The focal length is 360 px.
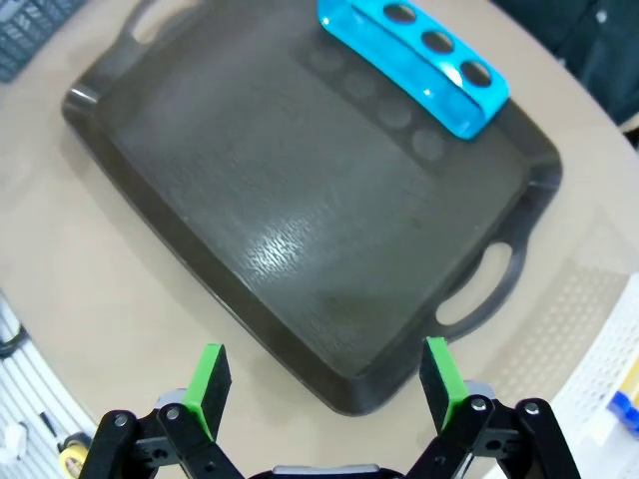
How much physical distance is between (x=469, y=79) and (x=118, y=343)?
35.8 centimetres

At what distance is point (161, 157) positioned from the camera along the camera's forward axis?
0.284 metres

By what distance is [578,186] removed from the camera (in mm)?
293

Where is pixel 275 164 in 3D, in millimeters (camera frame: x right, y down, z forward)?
(-36, -66, 284)

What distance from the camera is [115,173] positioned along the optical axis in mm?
260

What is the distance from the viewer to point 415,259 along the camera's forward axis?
27.9 cm

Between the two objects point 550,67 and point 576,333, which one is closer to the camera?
point 576,333

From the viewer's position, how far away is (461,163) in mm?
287

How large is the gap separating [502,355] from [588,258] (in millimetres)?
133

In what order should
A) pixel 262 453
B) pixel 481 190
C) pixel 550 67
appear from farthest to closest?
pixel 550 67, pixel 481 190, pixel 262 453

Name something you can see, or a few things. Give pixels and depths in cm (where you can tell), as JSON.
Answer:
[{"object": "tray", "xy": [300, 201], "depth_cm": 28.1}, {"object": "tube", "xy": [625, 397]}]

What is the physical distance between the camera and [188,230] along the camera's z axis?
0.276 metres

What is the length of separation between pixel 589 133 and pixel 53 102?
58.0 centimetres

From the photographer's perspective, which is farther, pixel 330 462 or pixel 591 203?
pixel 591 203

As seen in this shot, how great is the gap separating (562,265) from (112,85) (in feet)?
1.531

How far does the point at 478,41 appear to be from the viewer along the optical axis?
1.005 ft

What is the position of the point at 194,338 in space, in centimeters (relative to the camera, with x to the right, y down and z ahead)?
(-10.2, 7.5, 27.4)

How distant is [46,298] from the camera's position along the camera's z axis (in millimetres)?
273
